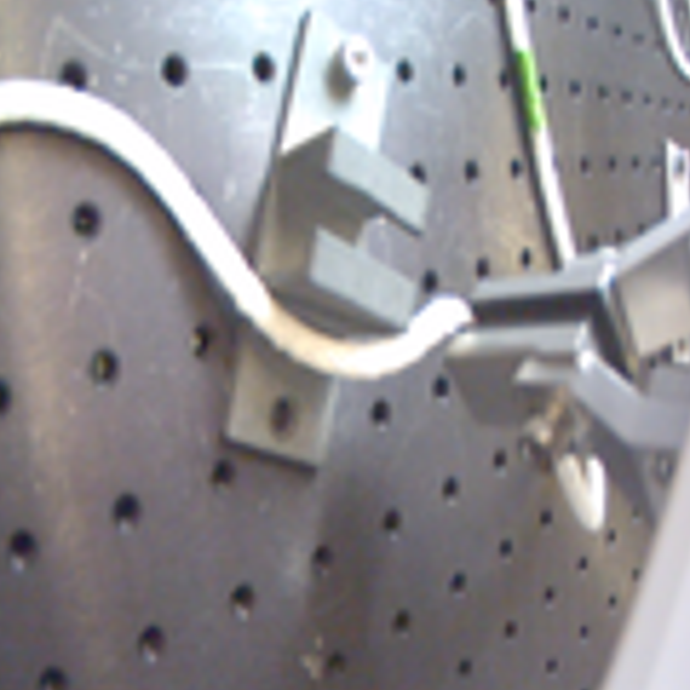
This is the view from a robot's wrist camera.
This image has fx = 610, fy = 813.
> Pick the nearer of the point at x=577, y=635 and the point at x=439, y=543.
The point at x=439, y=543
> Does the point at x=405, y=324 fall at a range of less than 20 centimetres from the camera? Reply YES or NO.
YES
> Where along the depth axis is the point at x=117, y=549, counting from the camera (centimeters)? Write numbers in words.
Twelve centimetres
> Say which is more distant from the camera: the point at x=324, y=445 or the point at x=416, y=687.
The point at x=416, y=687
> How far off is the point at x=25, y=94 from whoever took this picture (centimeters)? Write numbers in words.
Eleven centimetres
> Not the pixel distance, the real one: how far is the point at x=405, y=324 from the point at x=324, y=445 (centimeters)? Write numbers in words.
Three centimetres
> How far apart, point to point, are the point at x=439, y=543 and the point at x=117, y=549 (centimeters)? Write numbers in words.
Ten centimetres
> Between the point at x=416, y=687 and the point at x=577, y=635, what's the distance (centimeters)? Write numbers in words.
Nine centimetres
